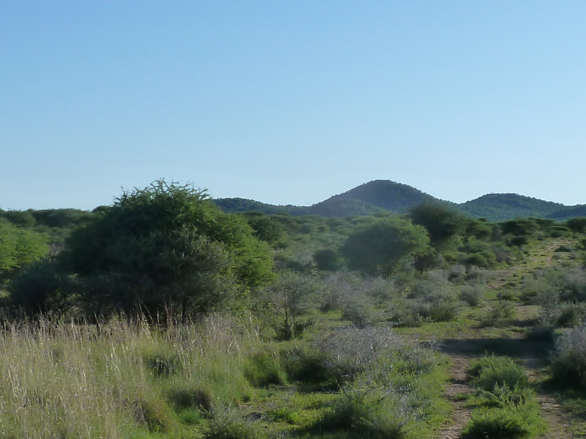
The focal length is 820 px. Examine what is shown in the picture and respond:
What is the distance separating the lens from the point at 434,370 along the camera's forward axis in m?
14.6

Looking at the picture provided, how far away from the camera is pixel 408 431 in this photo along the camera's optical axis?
33.0 ft

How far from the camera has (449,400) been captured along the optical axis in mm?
12463

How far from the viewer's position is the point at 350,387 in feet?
38.1

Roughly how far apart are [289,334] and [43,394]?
1015 centimetres

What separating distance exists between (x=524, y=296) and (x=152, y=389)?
20.3 m

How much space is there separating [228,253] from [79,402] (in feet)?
32.5

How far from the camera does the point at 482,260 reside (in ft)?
160

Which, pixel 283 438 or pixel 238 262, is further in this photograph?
pixel 238 262

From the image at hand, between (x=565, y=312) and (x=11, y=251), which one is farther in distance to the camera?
(x=11, y=251)

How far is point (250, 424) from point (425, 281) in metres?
23.0

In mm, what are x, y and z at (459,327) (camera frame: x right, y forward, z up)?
(4568, 22224, -2972)

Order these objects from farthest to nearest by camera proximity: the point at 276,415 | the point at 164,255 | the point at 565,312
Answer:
the point at 565,312, the point at 164,255, the point at 276,415

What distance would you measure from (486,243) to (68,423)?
191 feet

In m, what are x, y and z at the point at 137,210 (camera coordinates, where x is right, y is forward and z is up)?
(-3.48, 18.98, 0.19)

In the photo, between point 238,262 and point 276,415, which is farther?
point 238,262

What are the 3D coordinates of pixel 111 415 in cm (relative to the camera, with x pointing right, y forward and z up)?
(-176, 828, -193)

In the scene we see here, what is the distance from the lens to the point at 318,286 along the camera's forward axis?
924 inches

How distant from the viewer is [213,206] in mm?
19835

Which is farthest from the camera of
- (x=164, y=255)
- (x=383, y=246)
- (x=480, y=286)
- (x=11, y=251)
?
(x=383, y=246)

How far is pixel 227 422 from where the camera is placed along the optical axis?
9.51 m

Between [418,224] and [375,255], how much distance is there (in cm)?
919

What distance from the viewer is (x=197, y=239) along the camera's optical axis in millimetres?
17351
